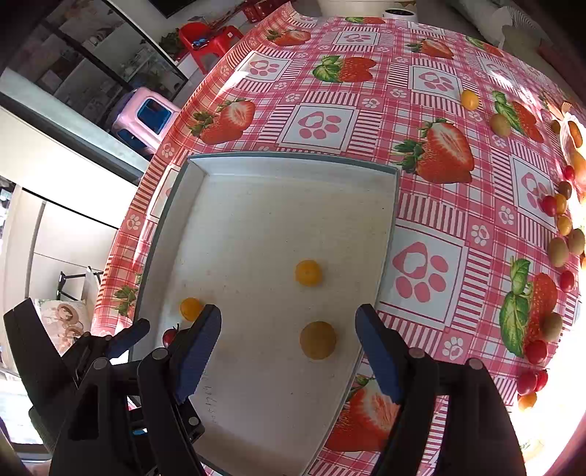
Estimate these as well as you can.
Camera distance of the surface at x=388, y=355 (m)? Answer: roughly 0.073 meters
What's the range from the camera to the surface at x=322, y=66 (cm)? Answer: roughly 23.8 centimeters
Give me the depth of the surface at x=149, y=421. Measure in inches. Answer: roughly 1.6 inches
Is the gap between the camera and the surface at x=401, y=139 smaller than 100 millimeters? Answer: nope
